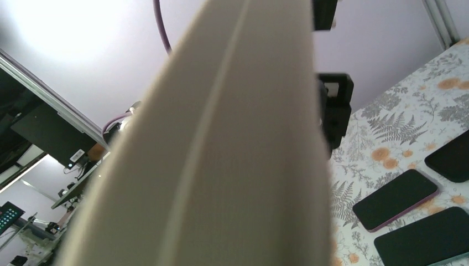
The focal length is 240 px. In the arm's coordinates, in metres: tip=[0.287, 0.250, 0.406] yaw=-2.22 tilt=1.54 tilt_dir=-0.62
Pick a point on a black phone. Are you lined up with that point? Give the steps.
Black phone: at (430, 242)
Going straight down, the gripper lands: below the image
Gap right in the image ≈ 0.079 m
Gap up in the image ≈ 0.190 m
Image right, in the arm's axes = (cos(yaw), sin(yaw)) = (cos(-2.22), sin(-2.22)) = (-0.605, -0.797)
Image up, in the arm's axes = (-sin(yaw), cos(yaw)) = (0.797, -0.605)
Move = gap right * image right + gap up * image up = 0.079 * (-0.605, -0.797) + 0.190 * (0.797, -0.605) = (0.104, -0.178) m
Goal = tip + move = (0.287, 0.250) + (0.104, -0.178) = (0.391, 0.072) m
Distance to move = sqrt(0.104^2 + (-0.178)^2) = 0.206 m
Lined up (within 0.02 m)? 0.206 >= 0.02, so no
